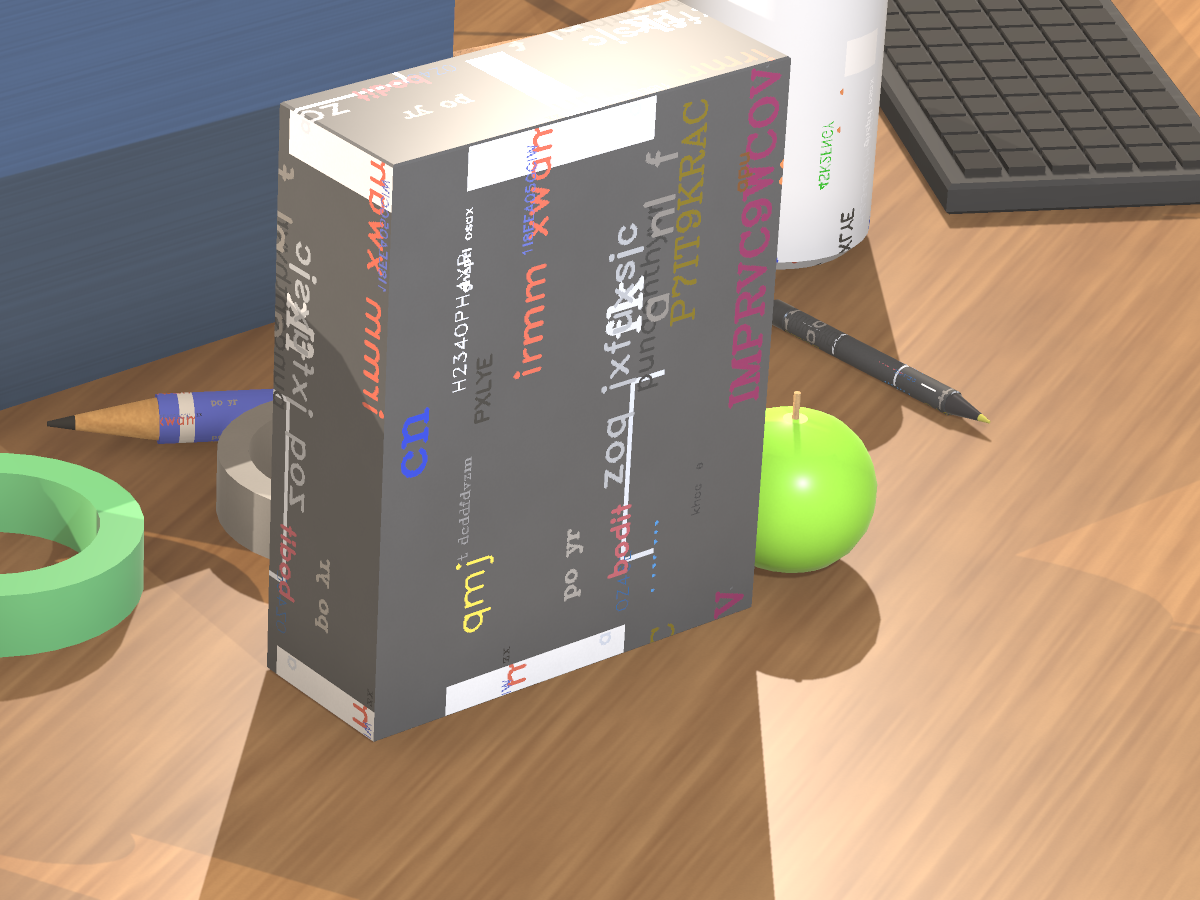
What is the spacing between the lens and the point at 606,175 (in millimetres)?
1667

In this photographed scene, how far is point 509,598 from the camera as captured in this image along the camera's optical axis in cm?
171.6

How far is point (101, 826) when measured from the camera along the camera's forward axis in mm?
1645

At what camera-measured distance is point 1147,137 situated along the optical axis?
2150 millimetres

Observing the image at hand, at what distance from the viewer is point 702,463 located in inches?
68.95

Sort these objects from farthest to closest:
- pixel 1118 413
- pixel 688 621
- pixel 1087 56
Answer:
pixel 1087 56 → pixel 1118 413 → pixel 688 621

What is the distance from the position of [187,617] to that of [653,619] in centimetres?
16.3

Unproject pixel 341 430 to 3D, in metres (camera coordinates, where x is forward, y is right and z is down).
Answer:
(1.667, -0.085, -0.006)

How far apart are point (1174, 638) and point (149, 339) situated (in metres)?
0.420

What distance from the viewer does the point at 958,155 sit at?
2.123m

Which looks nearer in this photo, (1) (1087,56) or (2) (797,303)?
(2) (797,303)

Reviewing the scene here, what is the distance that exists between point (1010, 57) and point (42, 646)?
651 mm

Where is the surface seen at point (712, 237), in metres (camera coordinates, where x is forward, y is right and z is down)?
(1.711, 0.038, -0.072)

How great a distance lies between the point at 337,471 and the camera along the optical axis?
167.5 cm

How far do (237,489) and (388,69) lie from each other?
0.770 feet

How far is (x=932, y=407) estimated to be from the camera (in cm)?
194.5

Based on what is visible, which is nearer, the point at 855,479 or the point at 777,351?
the point at 855,479

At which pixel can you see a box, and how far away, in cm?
(520, 360), 167.5 cm
